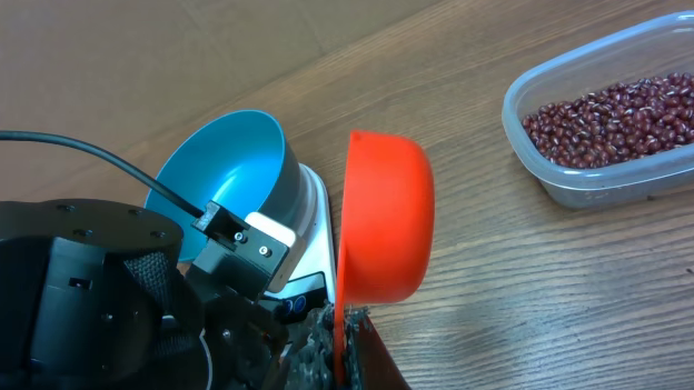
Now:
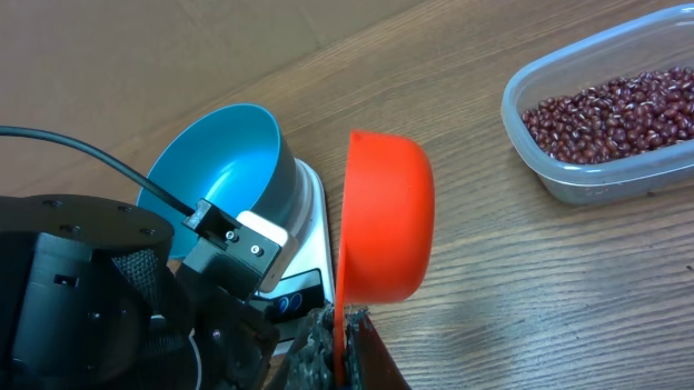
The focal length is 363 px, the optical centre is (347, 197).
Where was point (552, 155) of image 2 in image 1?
[552, 159]
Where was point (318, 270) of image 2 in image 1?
[322, 273]
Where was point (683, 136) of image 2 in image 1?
[681, 140]
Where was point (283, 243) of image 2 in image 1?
[290, 244]
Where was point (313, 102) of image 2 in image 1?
[316, 108]
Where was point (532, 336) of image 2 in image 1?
[533, 338]
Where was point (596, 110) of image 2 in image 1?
[596, 115]
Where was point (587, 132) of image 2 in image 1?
[587, 137]
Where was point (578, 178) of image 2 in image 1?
[578, 182]
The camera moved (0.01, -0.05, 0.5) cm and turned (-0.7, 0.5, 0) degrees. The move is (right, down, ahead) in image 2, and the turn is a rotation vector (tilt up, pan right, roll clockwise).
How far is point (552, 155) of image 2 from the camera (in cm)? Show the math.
In image 1: (552, 159)
Lens distortion: small
With the camera's turn undone = (552, 159) rotated by (0.7, -0.5, 0) degrees = (548, 155)
Parallax in x = 548 − 552 = -4 px, too small to triangulate
Depth ≈ 27.1 cm
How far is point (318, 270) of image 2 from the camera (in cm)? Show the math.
In image 1: (322, 273)
Lens distortion: small
With the camera's turn undone = (322, 273) rotated by (0.7, -0.5, 0) degrees = (319, 268)
Parallax in y = 268 − 270 = -2 px, too small to triangulate
Depth ≈ 32.6 cm
